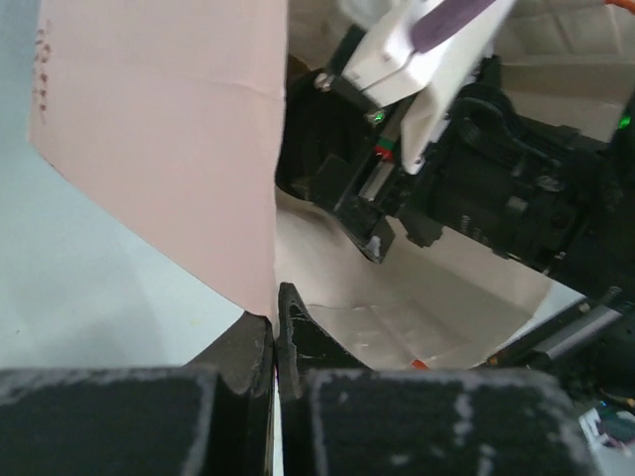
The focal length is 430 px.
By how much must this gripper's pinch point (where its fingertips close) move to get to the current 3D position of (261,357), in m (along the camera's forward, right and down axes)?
(-0.067, 0.003, 0.005)

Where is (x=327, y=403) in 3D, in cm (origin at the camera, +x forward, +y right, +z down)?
(3.2, 0.1, 1.2)

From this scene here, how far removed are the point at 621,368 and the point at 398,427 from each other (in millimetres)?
573

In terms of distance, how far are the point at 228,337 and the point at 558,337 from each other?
527 millimetres

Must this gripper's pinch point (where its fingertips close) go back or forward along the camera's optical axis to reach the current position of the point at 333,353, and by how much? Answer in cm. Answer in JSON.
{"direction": "back", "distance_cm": 6.4}

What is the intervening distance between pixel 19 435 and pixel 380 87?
0.104 m

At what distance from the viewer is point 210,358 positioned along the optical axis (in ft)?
0.268

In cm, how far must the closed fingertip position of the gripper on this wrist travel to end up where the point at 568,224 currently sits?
10.8

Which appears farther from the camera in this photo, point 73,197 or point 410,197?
point 73,197

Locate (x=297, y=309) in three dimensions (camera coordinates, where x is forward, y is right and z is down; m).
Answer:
(0.112, -0.006, 0.019)

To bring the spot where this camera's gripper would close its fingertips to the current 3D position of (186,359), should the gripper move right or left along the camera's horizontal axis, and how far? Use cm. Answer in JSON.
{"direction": "left", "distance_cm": 10.2}

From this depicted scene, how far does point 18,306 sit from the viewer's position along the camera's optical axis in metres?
0.318

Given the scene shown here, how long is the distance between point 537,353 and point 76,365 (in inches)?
18.81

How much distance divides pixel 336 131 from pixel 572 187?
16.0cm

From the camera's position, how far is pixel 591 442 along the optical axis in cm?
51.8

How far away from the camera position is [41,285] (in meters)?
0.325

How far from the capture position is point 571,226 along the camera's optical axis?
162 mm

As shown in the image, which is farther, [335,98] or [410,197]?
[335,98]

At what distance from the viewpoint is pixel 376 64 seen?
0.341 ft

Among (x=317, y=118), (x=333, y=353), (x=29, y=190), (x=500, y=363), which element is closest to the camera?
(x=333, y=353)

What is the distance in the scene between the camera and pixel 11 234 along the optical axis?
32.0 centimetres

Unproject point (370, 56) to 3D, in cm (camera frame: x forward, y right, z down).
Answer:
(10.3, 1.2, -4.4)

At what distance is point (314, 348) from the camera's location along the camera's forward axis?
8.7cm

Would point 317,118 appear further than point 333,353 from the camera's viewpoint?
Yes

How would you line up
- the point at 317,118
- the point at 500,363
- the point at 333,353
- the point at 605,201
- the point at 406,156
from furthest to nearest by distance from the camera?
the point at 500,363
the point at 317,118
the point at 406,156
the point at 605,201
the point at 333,353

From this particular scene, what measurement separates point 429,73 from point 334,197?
0.073 m

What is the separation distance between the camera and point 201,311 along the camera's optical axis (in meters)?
0.371
